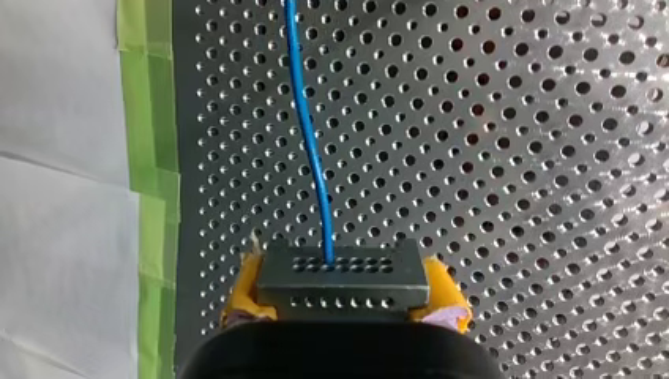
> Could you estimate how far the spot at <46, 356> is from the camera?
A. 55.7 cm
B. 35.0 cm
A
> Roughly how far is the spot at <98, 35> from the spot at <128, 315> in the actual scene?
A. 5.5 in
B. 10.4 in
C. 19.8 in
B
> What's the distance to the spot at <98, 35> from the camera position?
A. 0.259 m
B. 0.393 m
B
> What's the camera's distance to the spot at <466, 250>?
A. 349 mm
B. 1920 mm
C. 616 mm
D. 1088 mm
A
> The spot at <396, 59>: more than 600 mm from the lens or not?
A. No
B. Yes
A
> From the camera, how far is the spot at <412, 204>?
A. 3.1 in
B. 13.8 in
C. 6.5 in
B
